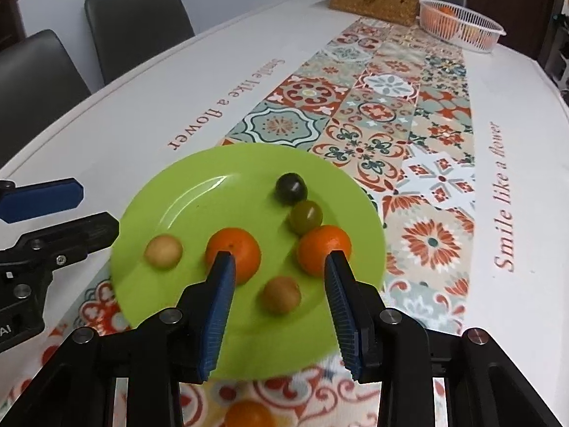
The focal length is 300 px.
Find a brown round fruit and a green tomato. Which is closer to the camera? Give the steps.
Brown round fruit: pixel (279, 297), depth ≈ 19.2 cm
Green tomato: pixel (306, 214), depth ≈ 23.4 cm
Depths: 19.2 < 23.4
Closer to the camera: brown round fruit
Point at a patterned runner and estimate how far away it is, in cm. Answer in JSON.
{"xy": [380, 103], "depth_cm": 40.9}
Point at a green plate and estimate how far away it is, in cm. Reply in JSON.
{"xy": [219, 187], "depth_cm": 28.4}
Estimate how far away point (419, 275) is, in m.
0.224
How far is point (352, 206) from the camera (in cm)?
25.4
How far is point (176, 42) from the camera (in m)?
0.994
